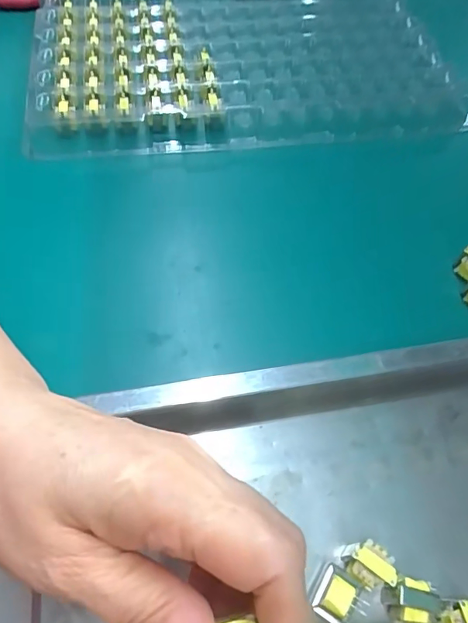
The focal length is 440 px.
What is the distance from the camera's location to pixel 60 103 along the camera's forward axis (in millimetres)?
337

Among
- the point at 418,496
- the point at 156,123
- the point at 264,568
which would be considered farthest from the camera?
the point at 156,123

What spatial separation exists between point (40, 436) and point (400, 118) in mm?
364

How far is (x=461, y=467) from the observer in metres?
0.217

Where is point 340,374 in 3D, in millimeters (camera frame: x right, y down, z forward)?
(54, 32, 220)

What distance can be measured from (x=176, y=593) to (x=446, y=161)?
14.83 inches

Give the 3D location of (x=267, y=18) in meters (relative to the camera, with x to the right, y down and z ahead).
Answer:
(0.032, -0.273, 0.420)

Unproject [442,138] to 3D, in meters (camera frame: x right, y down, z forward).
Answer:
(0.172, -0.142, 0.366)

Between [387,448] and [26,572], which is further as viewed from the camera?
[387,448]

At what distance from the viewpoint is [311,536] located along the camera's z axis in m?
0.198

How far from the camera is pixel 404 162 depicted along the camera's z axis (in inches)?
14.72

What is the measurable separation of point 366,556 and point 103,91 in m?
0.358

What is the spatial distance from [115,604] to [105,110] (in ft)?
1.047

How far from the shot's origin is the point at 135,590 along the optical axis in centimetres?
12.0

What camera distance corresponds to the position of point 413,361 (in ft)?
0.738

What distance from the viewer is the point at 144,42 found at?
389mm

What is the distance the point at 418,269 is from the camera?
425mm

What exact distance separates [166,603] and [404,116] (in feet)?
1.244

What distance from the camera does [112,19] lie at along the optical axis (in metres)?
0.404

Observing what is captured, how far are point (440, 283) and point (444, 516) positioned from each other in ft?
0.882

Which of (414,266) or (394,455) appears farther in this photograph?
(414,266)

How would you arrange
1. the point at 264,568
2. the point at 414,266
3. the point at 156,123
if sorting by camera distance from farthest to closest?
the point at 414,266 → the point at 156,123 → the point at 264,568

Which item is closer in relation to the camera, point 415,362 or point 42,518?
point 42,518
